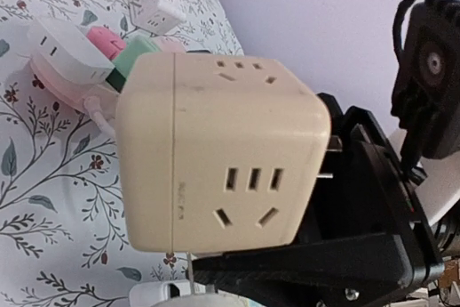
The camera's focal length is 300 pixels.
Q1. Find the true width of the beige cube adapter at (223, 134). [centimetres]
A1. 5.5 centimeters

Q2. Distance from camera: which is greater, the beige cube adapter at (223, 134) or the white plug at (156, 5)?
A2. The white plug

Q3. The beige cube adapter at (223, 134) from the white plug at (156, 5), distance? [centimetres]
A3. 34.7 centimeters

